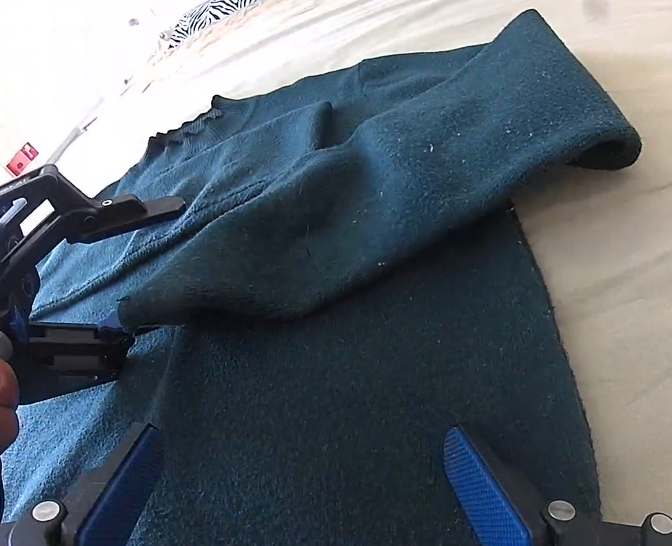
Give me the depth of the spot at pixel [306, 210].
21.1 centimetres.
Guess how far the dark teal knit sweater near [346, 394] is from the lens.
15.1 centimetres.
How far from the zebra-pattern pillow near [243, 0] is the dark teal knit sweater near [346, 394]?
163.7 centimetres.
Can you tell how far the spot at pixel [514, 386] is from the camera?
12.6 centimetres.
Okay, the spot at pixel [527, 146] versus the zebra-pattern pillow near [243, 0]: which one's closer to the camera?
The spot at pixel [527, 146].
